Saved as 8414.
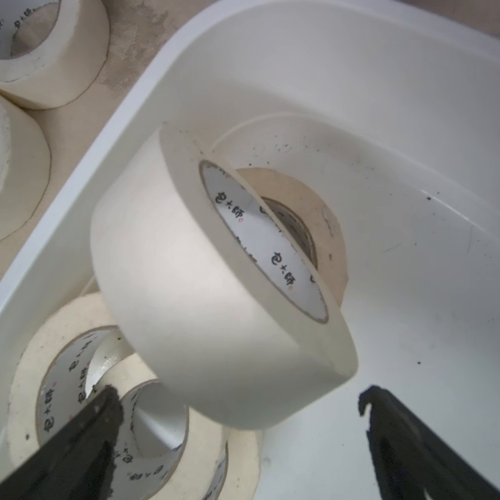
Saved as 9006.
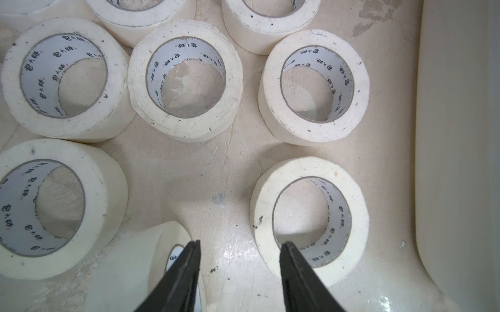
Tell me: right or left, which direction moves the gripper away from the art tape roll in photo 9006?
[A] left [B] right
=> [B] right
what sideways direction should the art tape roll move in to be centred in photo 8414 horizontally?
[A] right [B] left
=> [A] right
